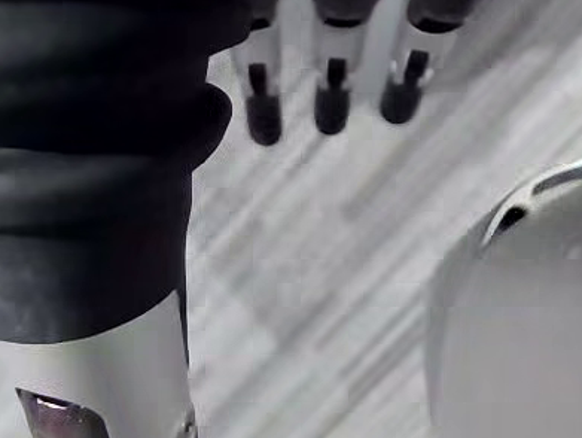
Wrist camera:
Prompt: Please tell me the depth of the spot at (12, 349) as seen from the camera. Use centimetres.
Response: Roughly 6.7 cm from the viewpoint.

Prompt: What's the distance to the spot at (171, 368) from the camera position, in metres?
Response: About 0.081 m.

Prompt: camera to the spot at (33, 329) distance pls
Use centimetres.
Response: 6.5 cm.

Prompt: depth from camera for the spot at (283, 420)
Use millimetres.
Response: Roughly 617 mm from the viewpoint.

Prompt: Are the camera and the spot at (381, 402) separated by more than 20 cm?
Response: Yep.

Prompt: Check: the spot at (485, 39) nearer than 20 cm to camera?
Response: Nope.

